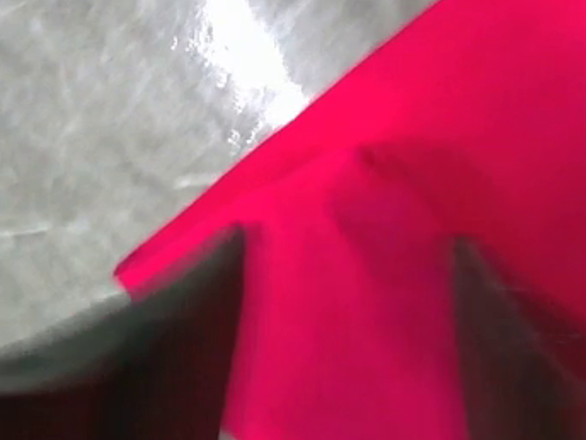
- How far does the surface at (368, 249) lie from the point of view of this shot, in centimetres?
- 19.5cm
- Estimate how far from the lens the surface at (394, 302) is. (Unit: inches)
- 7.7in
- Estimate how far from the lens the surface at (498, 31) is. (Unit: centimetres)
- 16.8cm
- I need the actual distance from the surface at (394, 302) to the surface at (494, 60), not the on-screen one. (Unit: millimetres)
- 75mm
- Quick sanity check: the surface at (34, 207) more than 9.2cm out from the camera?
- Yes
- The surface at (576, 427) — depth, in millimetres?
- 49mm
